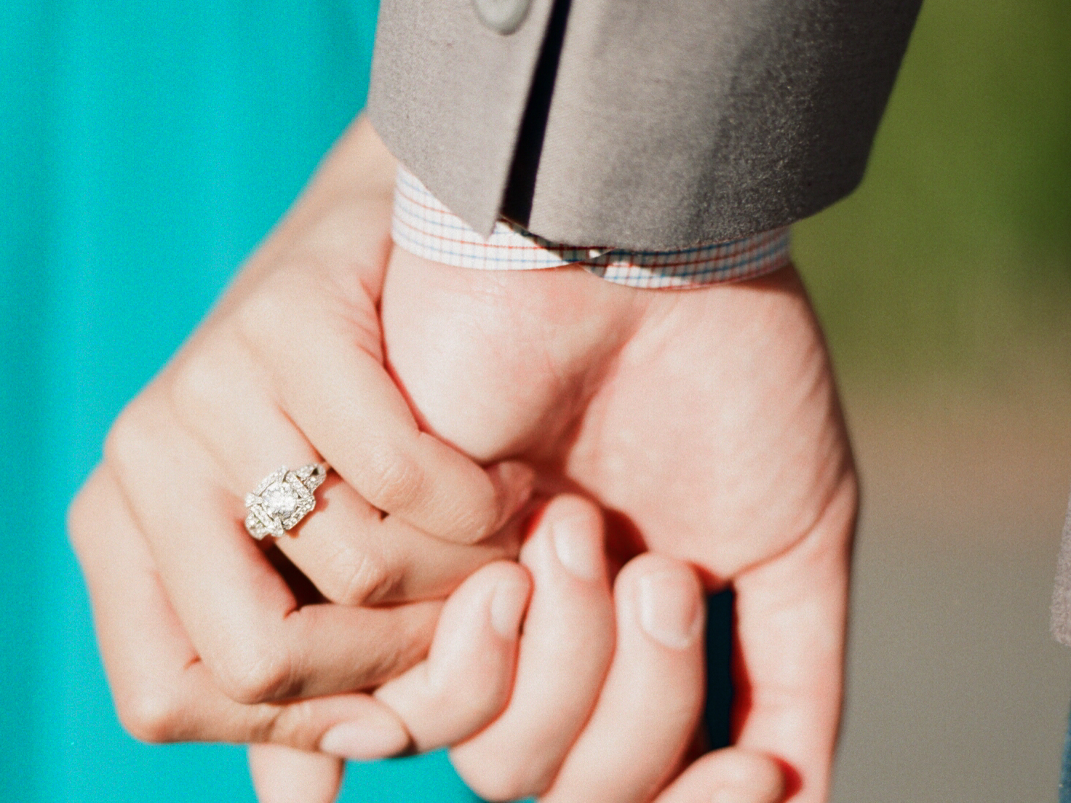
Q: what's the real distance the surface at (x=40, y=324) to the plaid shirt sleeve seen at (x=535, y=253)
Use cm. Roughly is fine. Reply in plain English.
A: My estimate is 11cm.
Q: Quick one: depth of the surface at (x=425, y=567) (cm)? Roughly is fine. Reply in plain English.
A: Maybe 34cm.
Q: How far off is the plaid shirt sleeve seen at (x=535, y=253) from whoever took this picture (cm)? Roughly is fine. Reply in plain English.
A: The camera is 32cm from the plaid shirt sleeve seen at (x=535, y=253).
